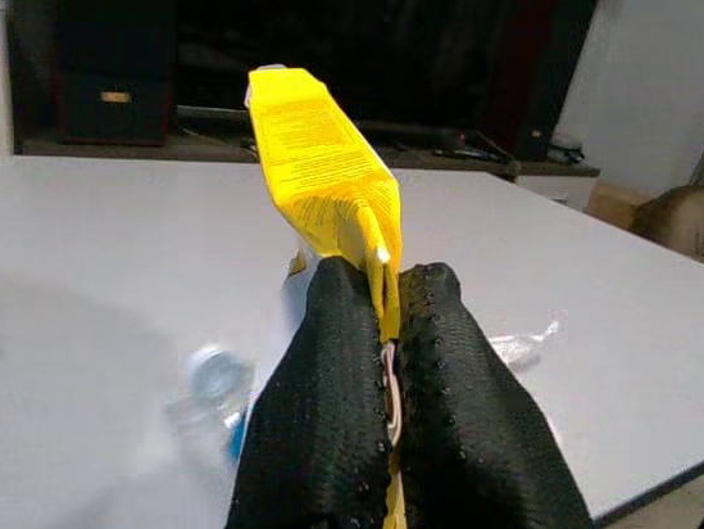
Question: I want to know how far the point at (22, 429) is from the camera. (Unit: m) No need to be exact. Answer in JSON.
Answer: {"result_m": 0.26}

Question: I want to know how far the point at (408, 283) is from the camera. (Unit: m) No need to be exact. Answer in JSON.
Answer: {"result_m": 0.09}

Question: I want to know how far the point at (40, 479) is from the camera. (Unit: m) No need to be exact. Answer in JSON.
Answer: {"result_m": 0.24}

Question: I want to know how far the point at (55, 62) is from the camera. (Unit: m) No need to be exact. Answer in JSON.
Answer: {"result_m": 1.02}

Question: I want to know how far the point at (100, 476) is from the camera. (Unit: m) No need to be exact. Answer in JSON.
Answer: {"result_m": 0.25}

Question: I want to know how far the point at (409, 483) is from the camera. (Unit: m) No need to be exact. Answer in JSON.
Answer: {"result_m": 0.07}

